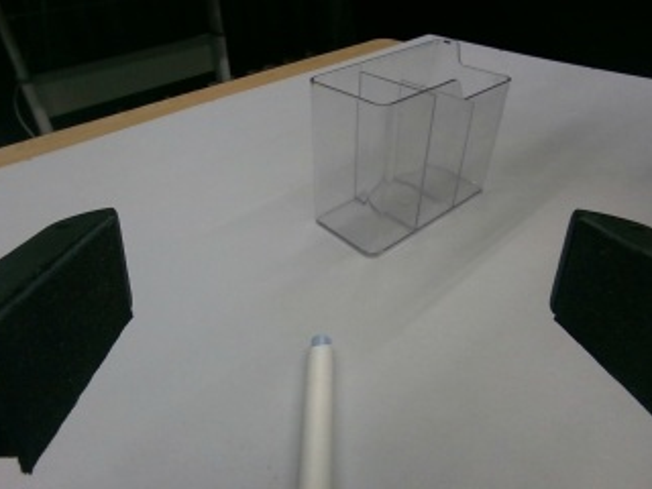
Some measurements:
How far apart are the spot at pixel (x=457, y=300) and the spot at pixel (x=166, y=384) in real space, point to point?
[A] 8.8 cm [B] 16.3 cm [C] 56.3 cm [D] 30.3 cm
[B] 16.3 cm
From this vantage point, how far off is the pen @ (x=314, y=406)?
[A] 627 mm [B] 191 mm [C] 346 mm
[B] 191 mm
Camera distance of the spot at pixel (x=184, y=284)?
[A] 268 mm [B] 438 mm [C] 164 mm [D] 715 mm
[A] 268 mm
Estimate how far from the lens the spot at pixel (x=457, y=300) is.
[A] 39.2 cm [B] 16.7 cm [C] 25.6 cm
[C] 25.6 cm
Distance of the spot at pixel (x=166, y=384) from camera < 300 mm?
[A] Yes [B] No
[A] Yes
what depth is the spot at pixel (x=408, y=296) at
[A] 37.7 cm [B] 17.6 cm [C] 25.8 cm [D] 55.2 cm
[C] 25.8 cm
